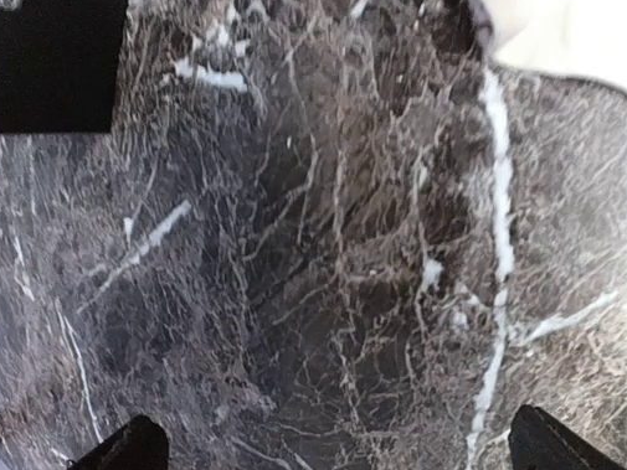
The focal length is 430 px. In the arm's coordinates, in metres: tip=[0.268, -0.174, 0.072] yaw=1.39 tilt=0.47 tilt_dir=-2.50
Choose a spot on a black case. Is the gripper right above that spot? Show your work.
Black case: at (44, 75)
Where the gripper would land: (397, 348)
Offset right in the picture ≈ -0.132 m
Offset up in the picture ≈ 0.108 m
Picture right, in the arm's axes = (cos(yaw), sin(yaw)) = (cos(1.39), sin(1.39)) = (0.180, 0.984)
Picture up, in the arm's axes = (-sin(yaw), cos(yaw)) = (-0.984, 0.180)
Move = offset right · picture right + offset up · picture up = -0.132 · (0.180, 0.984) + 0.108 · (-0.984, 0.180) = (-0.130, -0.110) m
Target = tip + move = (0.268, -0.174) + (-0.130, -0.110) = (0.138, -0.284) m
Distance to move = √((-0.130)² + (-0.110)²) = 0.170 m
Lined up (within 0.02 m)? 0.170 ≥ 0.02, so no
